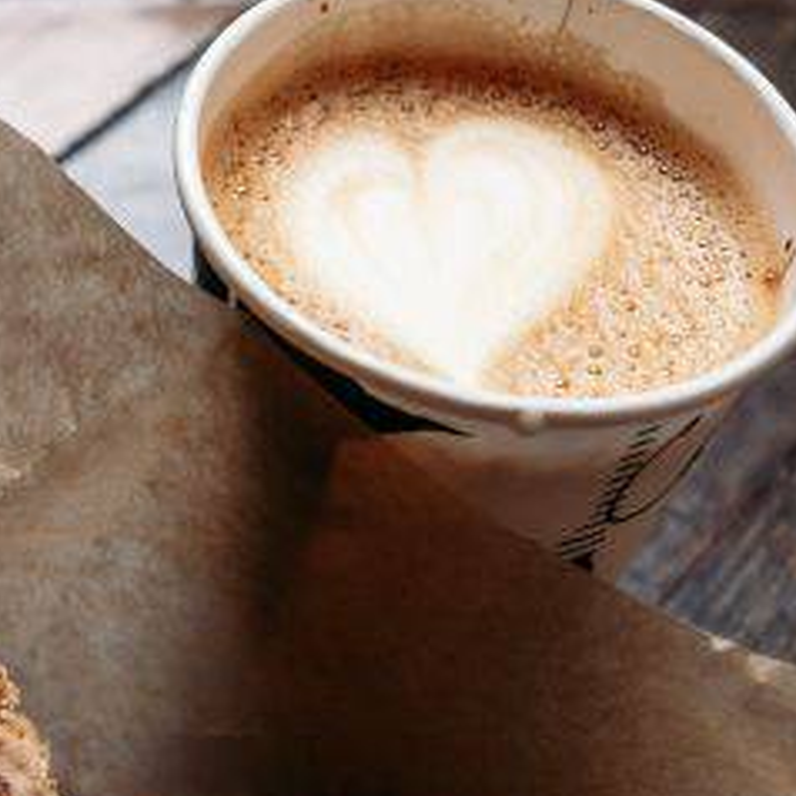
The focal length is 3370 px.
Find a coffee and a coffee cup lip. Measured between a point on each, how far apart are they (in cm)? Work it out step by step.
Coffee: pixel (493, 225), depth ≈ 40.2 cm
Coffee cup lip: pixel (459, 392), depth ≈ 37.1 cm
Gap across the image ≈ 2.4 cm
Depth gap = 40.2 - 37.1 = 3.1 cm
Straight-line distance = √(gap across the image² + depth gap²) = √(2.4² + 3.1²) = 3.9 cm
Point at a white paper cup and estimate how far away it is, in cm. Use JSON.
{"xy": [503, 433], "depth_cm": 37.5}
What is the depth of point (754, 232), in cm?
40.0
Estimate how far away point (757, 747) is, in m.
0.386
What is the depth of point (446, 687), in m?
0.399
